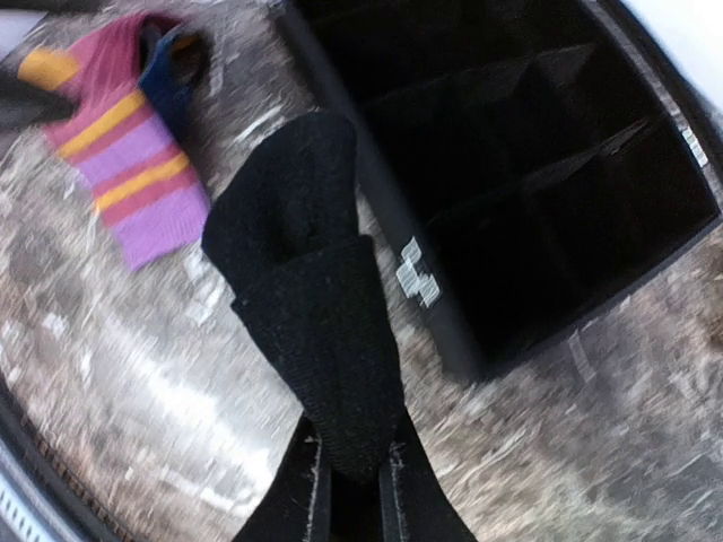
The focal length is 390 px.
far object the black sock at pixel (306, 328) vs point (88, 253) - Point (88, 253)
point (379, 44) to the black sock at pixel (306, 328) straight line - 29.2 centimetres
dist point (88, 253) to point (314, 234) - 28.9 centimetres
camera depth of point (314, 234) - 6.3 centimetres
3D distance between point (462, 155) and point (35, 346) - 37.0 centimetres
sensor-to-point (394, 246) distance - 22.6 centimetres
